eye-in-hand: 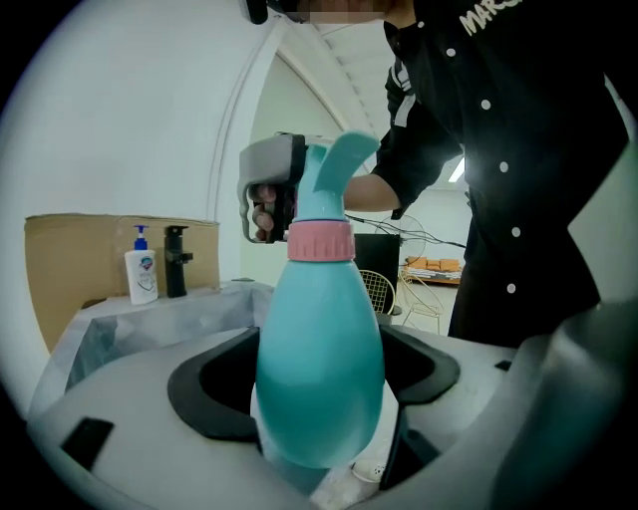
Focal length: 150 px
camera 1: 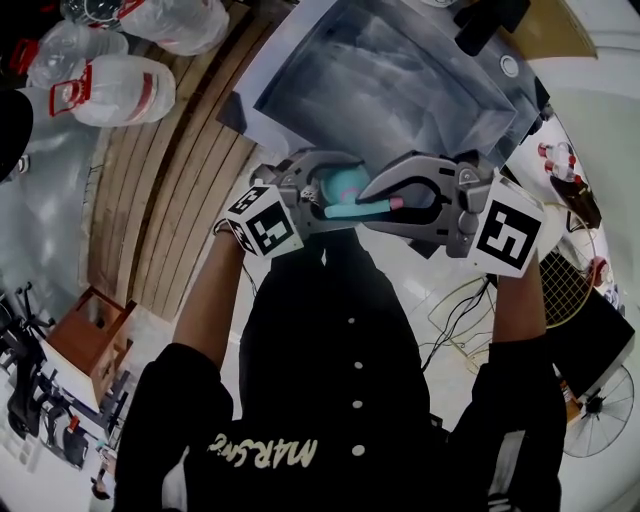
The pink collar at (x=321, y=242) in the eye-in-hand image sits 0.078 metres from the camera.
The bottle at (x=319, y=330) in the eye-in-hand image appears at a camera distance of 0.069 metres.
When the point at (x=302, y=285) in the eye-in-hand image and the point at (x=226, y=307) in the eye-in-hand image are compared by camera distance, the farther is the point at (x=226, y=307) in the eye-in-hand image.
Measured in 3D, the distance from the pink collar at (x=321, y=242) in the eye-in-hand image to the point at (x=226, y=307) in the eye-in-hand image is 0.421 metres.
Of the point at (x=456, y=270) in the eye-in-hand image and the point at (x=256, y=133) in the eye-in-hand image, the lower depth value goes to the point at (x=256, y=133) in the eye-in-hand image.
